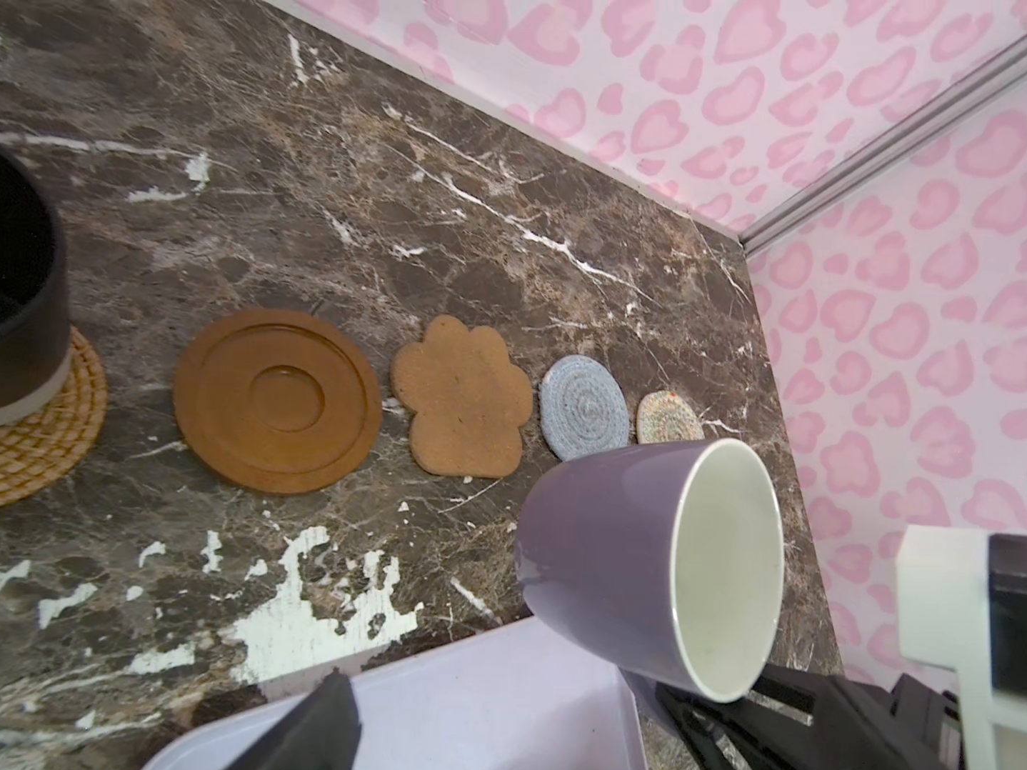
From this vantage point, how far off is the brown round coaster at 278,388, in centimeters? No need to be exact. Depth: 29 cm.
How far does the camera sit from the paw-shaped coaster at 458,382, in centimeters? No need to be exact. I'd estimate 37 cm.
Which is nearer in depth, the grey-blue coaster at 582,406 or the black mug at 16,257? The black mug.
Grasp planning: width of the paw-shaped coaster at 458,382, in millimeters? It measures about 111 mm.
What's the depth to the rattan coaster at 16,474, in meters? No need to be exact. About 0.22 m from the camera.
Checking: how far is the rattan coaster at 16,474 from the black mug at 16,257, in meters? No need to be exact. Around 0.09 m, point to point.
